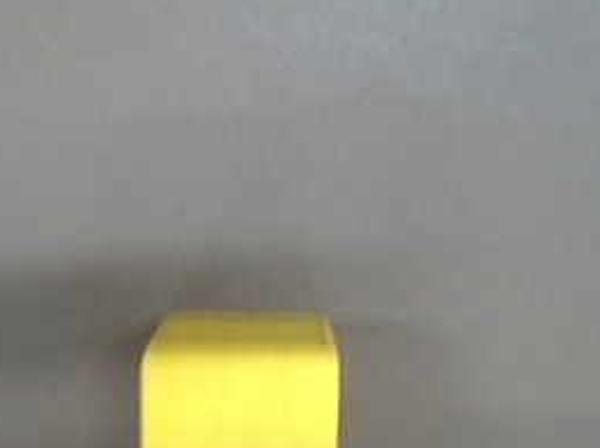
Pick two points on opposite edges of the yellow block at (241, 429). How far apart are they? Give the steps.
Real size ≈ 4.3 cm
Edge pixels: (141, 429), (336, 429)
Size in the image = 336 - 141 = 195 px
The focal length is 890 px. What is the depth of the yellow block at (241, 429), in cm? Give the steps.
Depth = focal length * real size / size in the image = 890 * 4.3 / 195 = 19.6 cm
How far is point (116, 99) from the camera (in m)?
0.240
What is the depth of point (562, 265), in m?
0.245
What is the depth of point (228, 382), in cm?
19.5
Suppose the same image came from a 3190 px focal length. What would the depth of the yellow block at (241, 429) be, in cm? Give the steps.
Depth = focal length * real size / size in the image = 3190 * 4.3 / 195 = 70.3 cm
